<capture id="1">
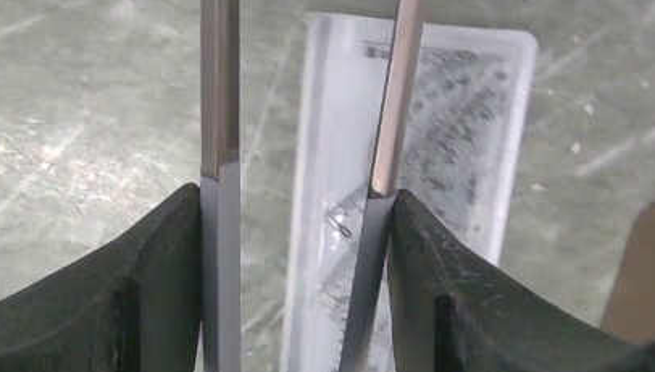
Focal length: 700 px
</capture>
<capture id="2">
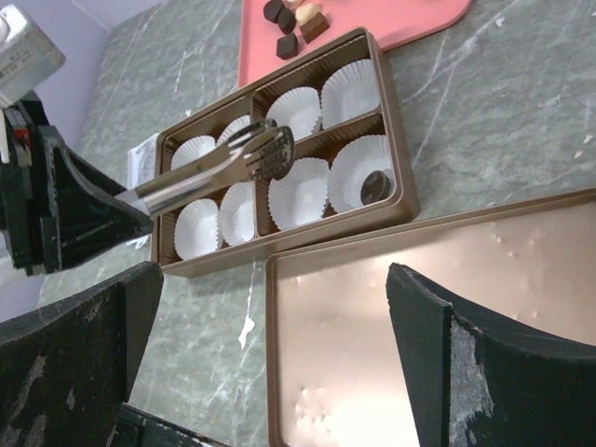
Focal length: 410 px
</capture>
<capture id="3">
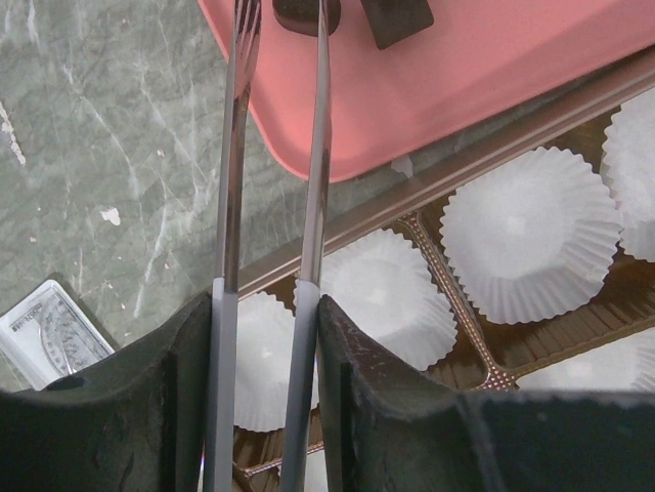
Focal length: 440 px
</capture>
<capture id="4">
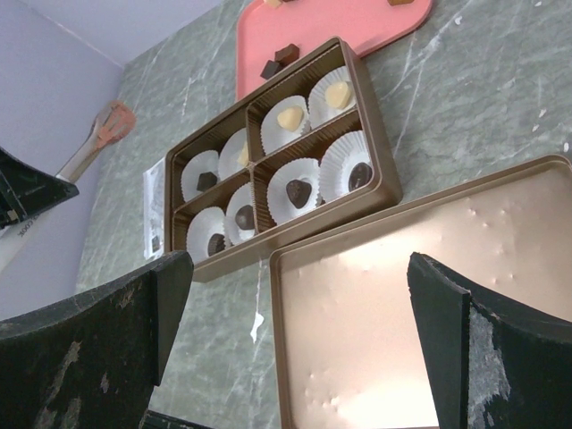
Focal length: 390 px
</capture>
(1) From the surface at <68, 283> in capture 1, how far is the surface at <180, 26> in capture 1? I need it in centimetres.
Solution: ~15.6 cm
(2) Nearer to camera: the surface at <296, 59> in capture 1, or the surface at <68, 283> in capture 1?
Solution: the surface at <68, 283> in capture 1
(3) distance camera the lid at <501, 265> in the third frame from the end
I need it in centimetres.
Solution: ~33.7 cm
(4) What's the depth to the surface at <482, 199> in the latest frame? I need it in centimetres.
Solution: ~34.0 cm
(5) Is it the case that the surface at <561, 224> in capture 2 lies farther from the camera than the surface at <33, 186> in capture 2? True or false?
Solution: true
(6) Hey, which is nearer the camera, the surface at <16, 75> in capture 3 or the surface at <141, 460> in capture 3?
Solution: the surface at <141, 460> in capture 3
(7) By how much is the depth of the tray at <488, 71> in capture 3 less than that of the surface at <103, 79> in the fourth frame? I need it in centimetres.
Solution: 70.7 cm
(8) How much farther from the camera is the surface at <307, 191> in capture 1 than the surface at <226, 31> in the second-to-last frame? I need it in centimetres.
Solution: 3.9 cm
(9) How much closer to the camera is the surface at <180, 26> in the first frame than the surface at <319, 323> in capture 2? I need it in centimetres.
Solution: 17.8 cm
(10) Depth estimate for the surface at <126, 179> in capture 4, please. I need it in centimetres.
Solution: ~78.9 cm
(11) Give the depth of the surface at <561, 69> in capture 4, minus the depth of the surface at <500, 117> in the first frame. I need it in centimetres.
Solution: 7.0 cm
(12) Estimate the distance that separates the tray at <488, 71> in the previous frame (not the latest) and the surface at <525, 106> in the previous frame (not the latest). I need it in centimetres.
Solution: ~2.4 cm
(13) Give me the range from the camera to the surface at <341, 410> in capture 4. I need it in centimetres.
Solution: ~37.5 cm
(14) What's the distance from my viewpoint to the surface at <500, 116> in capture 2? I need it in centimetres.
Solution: ~37.1 cm
